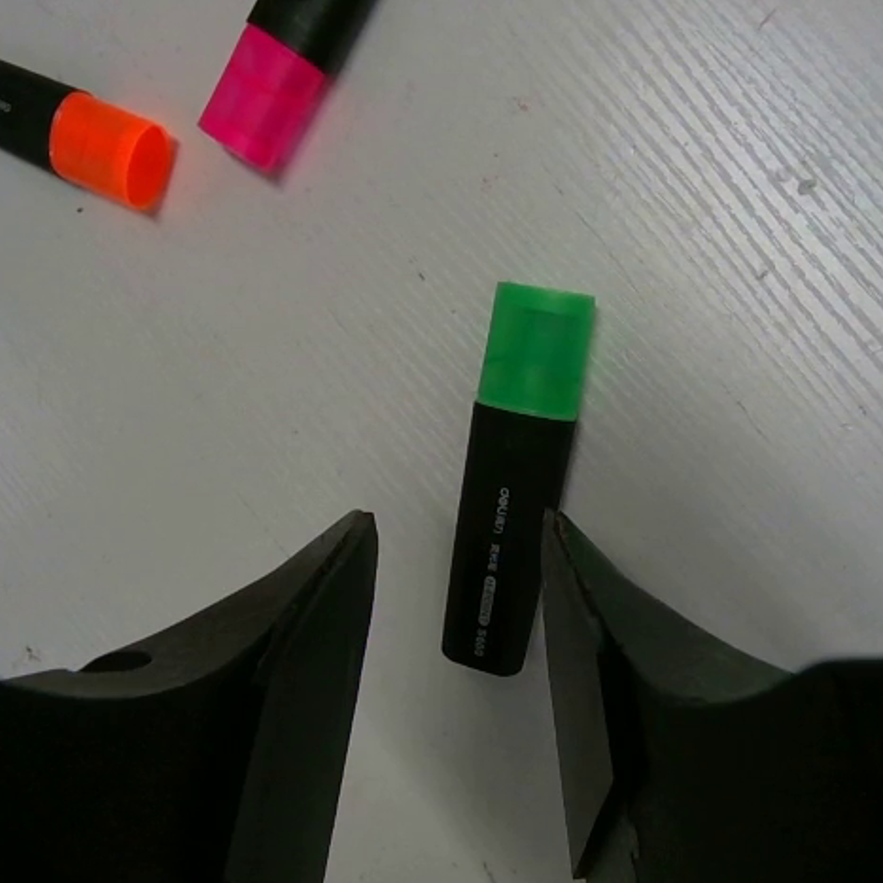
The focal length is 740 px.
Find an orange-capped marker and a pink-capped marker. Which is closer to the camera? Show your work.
Orange-capped marker: pixel (48, 123), depth ≈ 22.5 cm
Pink-capped marker: pixel (295, 38), depth ≈ 20.0 cm
Depths: 20.0 < 22.5
Closer: pink-capped marker
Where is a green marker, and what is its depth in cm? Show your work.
Position in the image: (536, 356)
Edge pixels: (474, 667), (550, 289)
Apparent span = √((550 − 474)² + (667 − 289)²) = 386 px
True span ≈ 10.4 cm
Distance = focal length × true span / apparent span = 740 × 10.4 / 386 = 19.9 cm
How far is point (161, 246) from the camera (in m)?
0.236
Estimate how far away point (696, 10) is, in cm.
18.1
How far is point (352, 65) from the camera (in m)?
0.210
